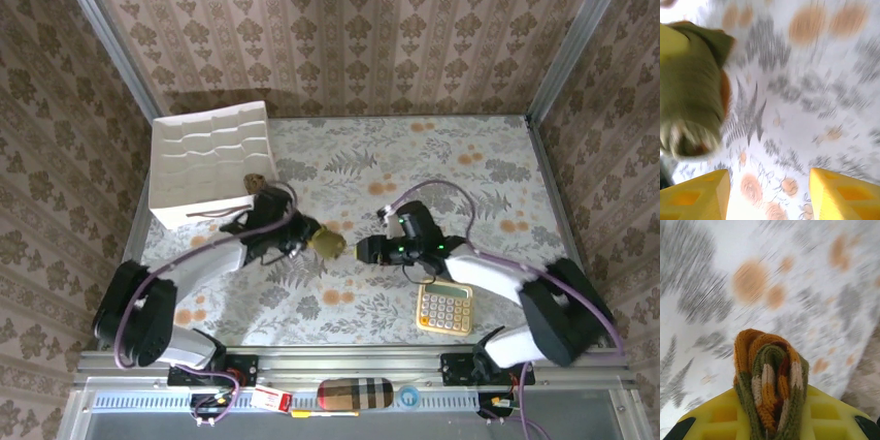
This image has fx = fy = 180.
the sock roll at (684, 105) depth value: 0.100m
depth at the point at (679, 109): 0.100m
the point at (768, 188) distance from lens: 0.194m
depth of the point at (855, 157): 0.140m
